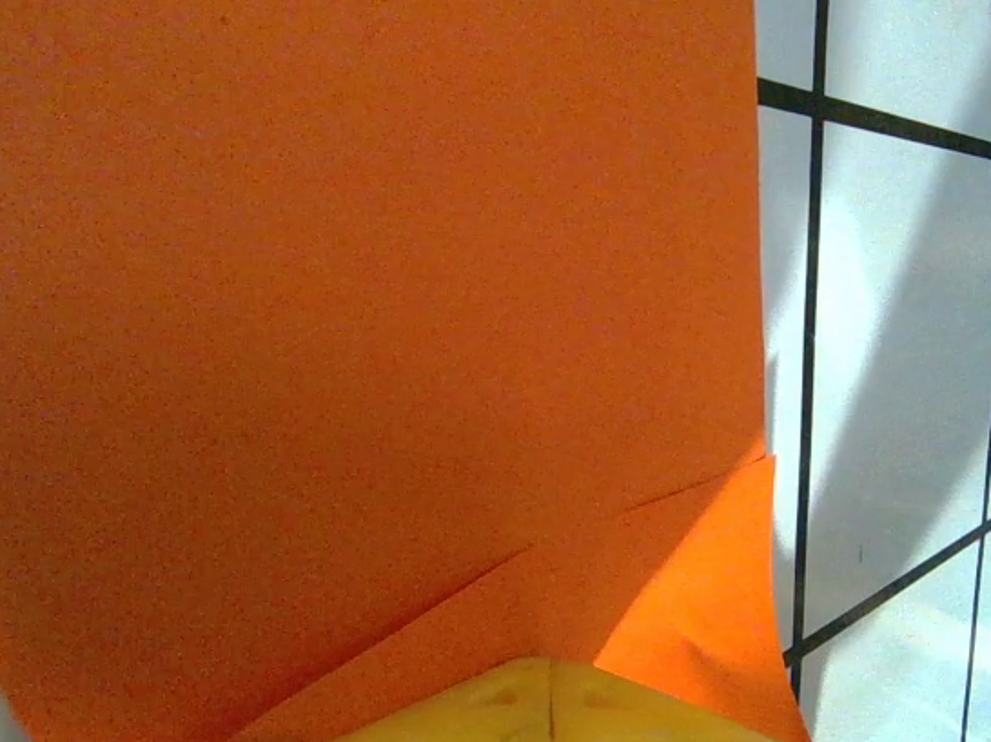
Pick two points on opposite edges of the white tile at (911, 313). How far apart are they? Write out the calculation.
Real size: about 9.5 cm
Opposite edges: (899, 574), (919, 146)
Apparent size = sqrt((919 - 899)^2 + (574 - 146)^2) = 428 px
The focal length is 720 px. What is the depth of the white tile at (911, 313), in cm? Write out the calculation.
Distance = focal length * real size / apparent size = 720 * 9.5 / 428 = 16.0 cm
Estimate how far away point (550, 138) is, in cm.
8.4
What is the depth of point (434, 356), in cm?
7.8
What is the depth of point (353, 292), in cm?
7.1
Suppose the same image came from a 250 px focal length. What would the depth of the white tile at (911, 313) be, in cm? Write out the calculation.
Distance = focal length * real size / apparent size = 250 * 9.5 / 428 = 5.5 cm
